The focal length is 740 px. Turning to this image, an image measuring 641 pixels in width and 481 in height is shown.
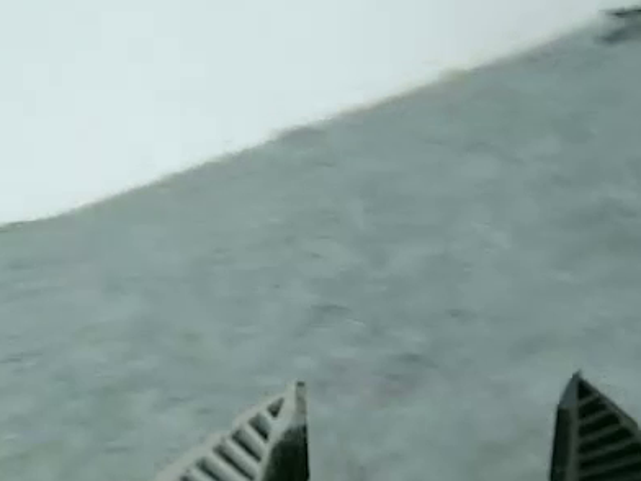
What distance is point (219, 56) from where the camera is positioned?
1.448 feet

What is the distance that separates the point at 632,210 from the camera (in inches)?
13.48

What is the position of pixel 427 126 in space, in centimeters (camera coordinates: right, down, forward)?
(6.4, -6.8, 44.1)

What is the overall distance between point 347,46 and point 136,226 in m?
0.167

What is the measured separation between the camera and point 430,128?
1.440ft

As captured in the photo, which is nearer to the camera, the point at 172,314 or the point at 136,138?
the point at 172,314

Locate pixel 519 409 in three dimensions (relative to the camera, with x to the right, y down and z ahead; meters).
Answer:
(0.074, 0.063, 0.269)

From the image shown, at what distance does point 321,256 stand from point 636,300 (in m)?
0.150

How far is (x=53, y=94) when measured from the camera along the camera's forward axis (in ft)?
1.403

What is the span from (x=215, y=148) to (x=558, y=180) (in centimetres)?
21.1

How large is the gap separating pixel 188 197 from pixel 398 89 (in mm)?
153

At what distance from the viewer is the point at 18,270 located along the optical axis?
41.8 centimetres

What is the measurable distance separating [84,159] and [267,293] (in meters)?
0.166

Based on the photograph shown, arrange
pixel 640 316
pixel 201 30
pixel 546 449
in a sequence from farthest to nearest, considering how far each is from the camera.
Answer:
1. pixel 201 30
2. pixel 640 316
3. pixel 546 449

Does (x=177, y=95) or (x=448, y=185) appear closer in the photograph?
(x=448, y=185)

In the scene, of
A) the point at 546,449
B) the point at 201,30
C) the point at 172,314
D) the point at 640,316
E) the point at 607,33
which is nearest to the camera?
the point at 546,449

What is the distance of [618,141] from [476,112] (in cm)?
8.9

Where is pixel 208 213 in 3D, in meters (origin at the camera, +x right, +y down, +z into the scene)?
(-0.062, -0.015, 0.420)

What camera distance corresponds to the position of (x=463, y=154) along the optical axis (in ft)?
1.346

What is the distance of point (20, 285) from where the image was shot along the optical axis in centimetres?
40.6

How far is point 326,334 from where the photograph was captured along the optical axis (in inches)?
12.72

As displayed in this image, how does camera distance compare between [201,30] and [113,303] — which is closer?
[113,303]

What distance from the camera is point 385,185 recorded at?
0.404m
